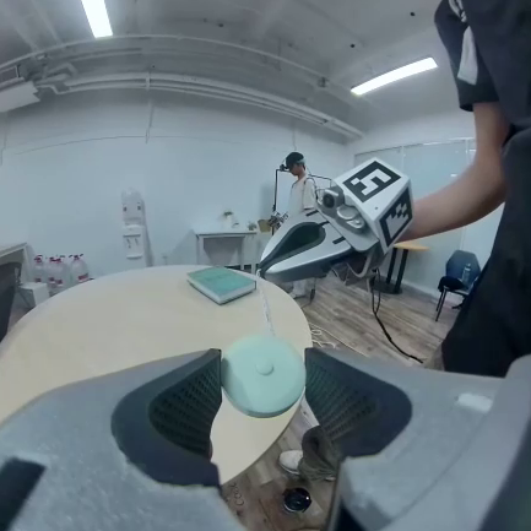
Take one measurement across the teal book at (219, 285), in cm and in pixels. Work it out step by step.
Actual size ≈ 26.2 cm
Endpoints: (189, 283), (255, 289)
Size in the image = sqrt((255 - 189)^2 + (289 - 283)^2) = 66 px
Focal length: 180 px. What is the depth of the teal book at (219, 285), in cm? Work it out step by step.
Depth = focal length * actual size / size in the image = 180 * 26.2 / 66 = 71.5 cm
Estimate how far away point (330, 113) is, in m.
3.094
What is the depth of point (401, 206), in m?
0.168
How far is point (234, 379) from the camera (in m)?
0.090
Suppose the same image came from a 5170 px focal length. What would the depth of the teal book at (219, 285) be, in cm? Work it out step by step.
Depth = focal length * actual size / size in the image = 5170 * 26.2 / 66 = 2052.3 cm
